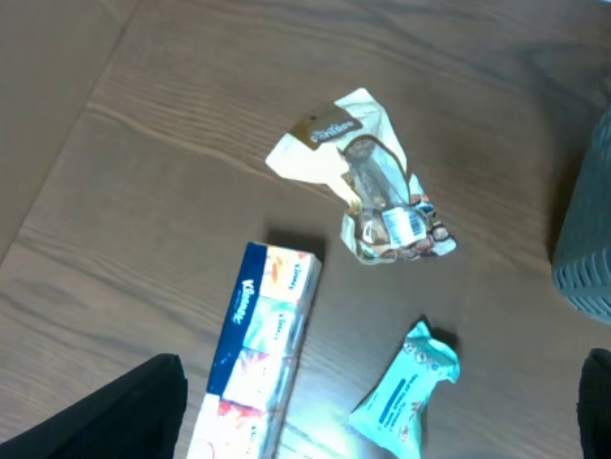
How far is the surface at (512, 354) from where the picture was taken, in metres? Around 0.427 metres.
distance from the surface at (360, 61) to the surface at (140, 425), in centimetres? I'd say 52.9 centimetres.
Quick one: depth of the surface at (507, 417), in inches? 16.4 inches or so.
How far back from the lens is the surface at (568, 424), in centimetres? 7.9 centimetres from the camera.
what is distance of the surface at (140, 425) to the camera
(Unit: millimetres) Roughly 75 millimetres.
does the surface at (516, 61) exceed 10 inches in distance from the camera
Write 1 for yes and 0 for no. 1
